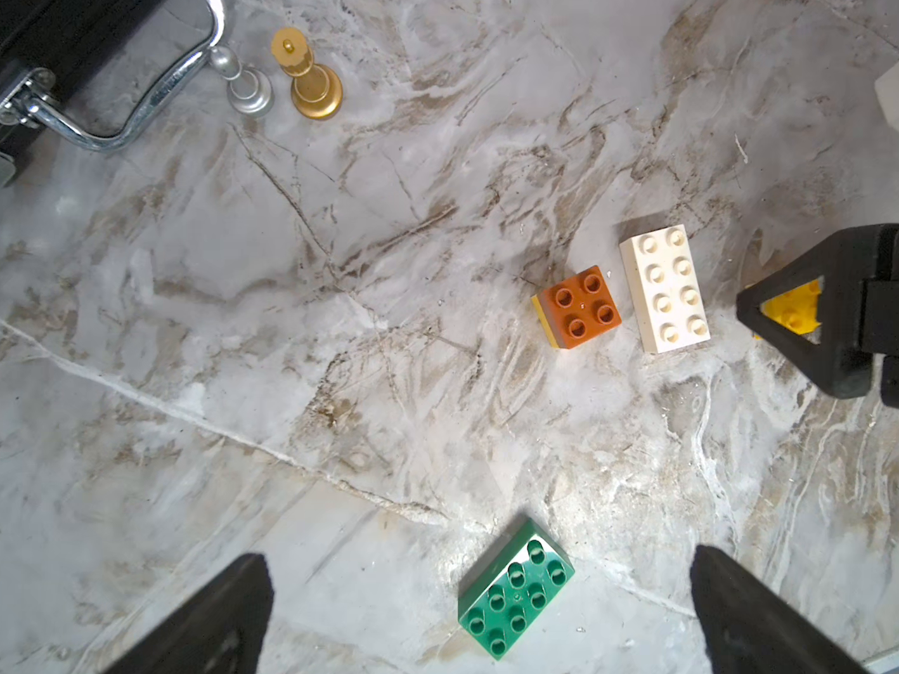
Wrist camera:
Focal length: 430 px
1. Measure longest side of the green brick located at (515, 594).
approximately 66mm
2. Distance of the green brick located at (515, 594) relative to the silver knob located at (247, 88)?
approximately 304mm
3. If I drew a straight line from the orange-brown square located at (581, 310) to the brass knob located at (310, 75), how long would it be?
approximately 189mm
